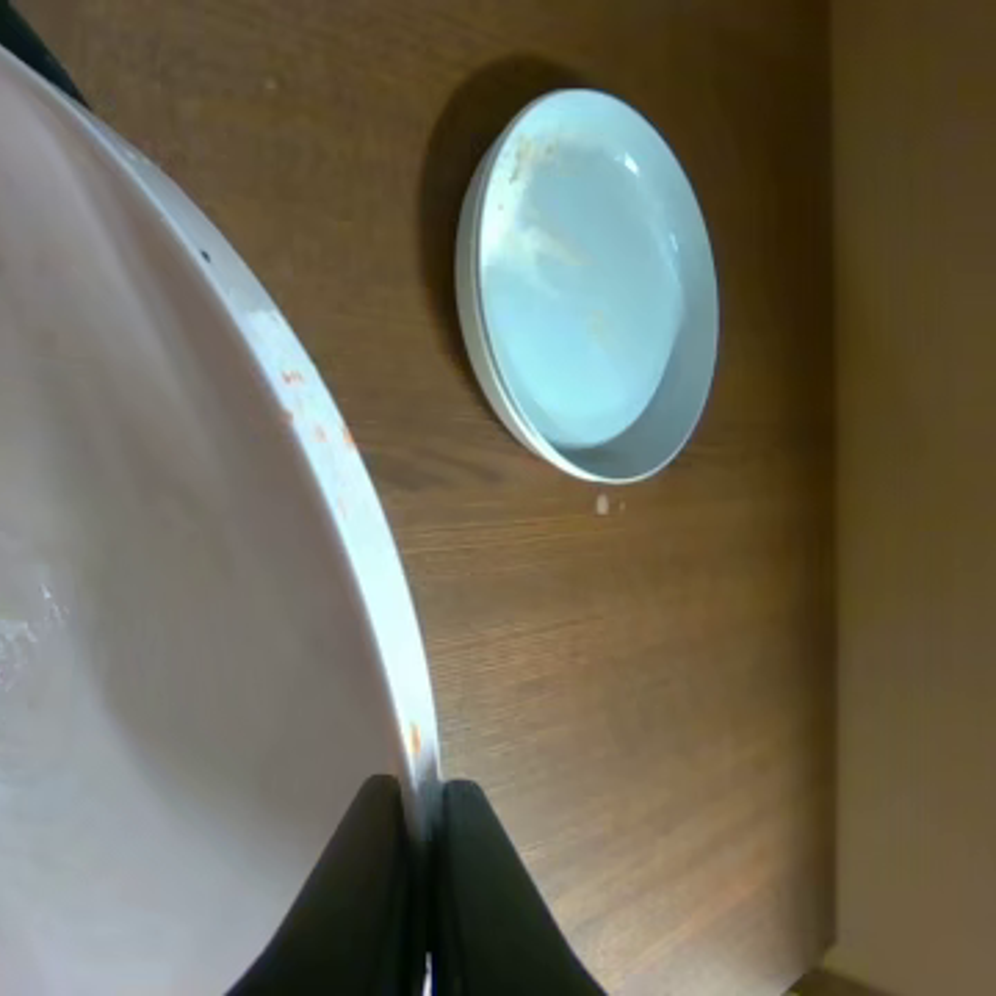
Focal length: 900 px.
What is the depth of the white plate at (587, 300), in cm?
43.5
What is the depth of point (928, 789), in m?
0.634
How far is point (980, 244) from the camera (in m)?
0.598
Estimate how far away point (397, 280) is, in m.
0.378
